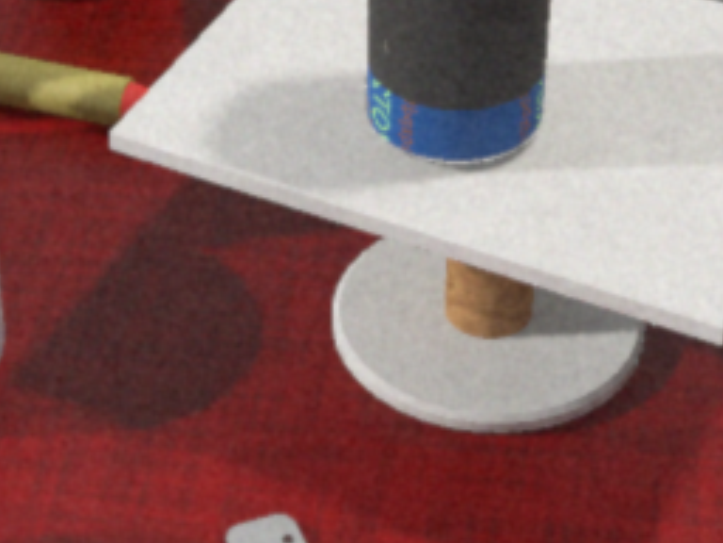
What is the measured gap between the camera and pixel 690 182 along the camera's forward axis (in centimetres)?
67.7

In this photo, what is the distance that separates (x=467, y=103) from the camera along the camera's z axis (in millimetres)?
662

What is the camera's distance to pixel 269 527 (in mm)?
702

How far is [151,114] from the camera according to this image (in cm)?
70.0

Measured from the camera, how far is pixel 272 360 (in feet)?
2.51

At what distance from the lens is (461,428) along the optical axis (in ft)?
2.42

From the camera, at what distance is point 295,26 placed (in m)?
0.74

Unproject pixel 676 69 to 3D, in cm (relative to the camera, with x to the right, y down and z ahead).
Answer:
(9.7, -6.3, 71.9)

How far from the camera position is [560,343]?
29.93 inches

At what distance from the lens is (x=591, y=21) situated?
2.425 ft
